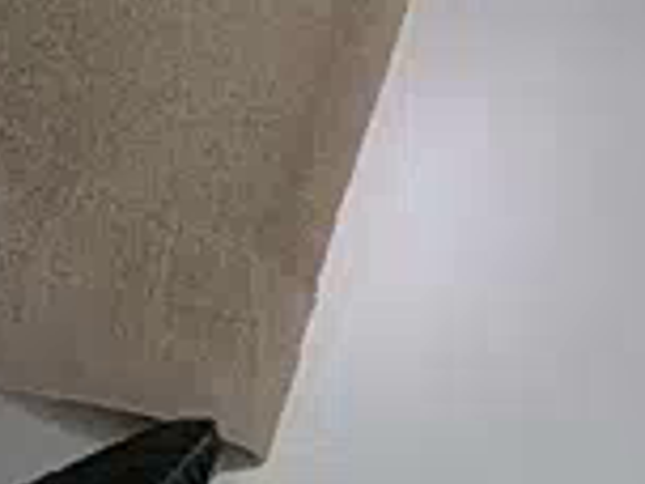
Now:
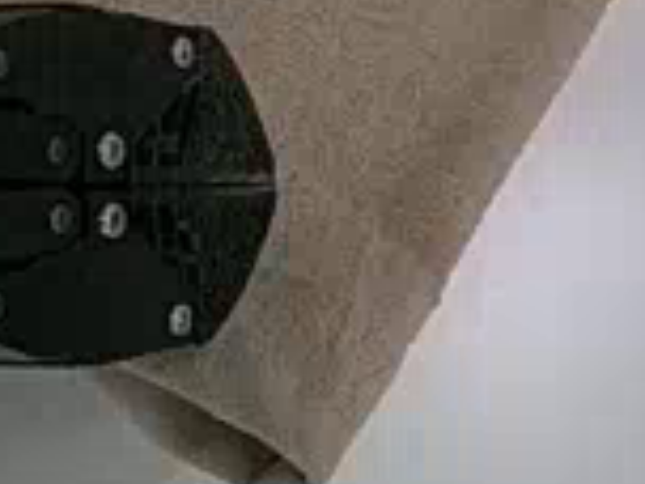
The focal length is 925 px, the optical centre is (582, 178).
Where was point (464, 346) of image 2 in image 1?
[350, 256]
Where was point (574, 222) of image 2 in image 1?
[422, 147]
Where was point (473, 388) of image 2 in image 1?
[363, 287]
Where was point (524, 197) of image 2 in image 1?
[376, 133]
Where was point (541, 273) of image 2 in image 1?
[401, 191]
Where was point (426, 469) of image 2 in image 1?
[338, 351]
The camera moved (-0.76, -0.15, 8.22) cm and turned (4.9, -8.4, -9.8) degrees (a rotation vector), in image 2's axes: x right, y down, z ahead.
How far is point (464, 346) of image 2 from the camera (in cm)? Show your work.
Match in image 1: (350, 256)
Lens distortion: small
Corrected for the turn = (350, 256) rotated by (-4.9, 8.4, 9.8) degrees = (472, 304)
Shift in y = 304 − 346 = -42 px
Pixels from centre = 304 − 178 = 126 px
Depth = (focal length × move down − pixels from centre × move ahead) ÷ shift = (925 × (-0.15) − 126 × 8.22) ÷ (-42) = (-138.75 − 1035.72) ÷ (-42) = -1174.47 ÷ (-42) = 28.0 cm
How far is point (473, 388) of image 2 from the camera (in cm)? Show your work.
Match in image 1: (363, 287)
Lens distortion: small
Corrected for the turn = (363, 287) rotated by (-4.9, 8.4, 9.8) degrees = (478, 337)
Shift in y = 337 − 388 = -51 px
Pixels from centre = 337 − 178 = 159 px
Depth = (focal length × move down − pixels from centre × move ahead) ÷ shift = (925 × (-0.15) − 159 × 8.22) ÷ (-51) = (-138.75 − 1306.98) ÷ (-51) = -1445.73 ÷ (-51) = 28.3 cm
